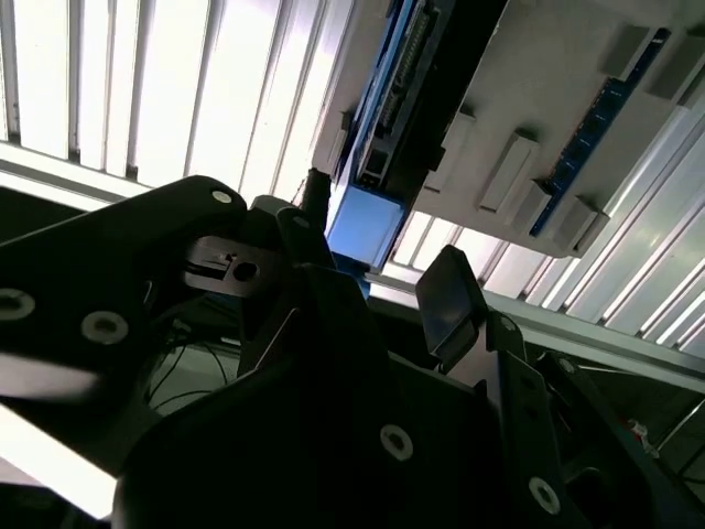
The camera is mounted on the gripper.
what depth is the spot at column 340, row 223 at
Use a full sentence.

From where the picture was taken, the spot at column 340, row 223 is about 15.2 cm away.

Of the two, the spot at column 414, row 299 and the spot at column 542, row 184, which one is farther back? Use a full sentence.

Between the spot at column 414, row 299 and the spot at column 542, row 184, the object deeper in the scene is the spot at column 414, row 299.

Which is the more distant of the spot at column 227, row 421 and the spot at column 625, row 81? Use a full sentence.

Of the spot at column 227, row 421 and the spot at column 625, row 81, the more remote from the camera is the spot at column 625, row 81.

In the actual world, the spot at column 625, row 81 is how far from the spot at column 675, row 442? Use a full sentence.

Going straight from the spot at column 625, row 81 to the spot at column 675, row 442 covers 175.3 cm.

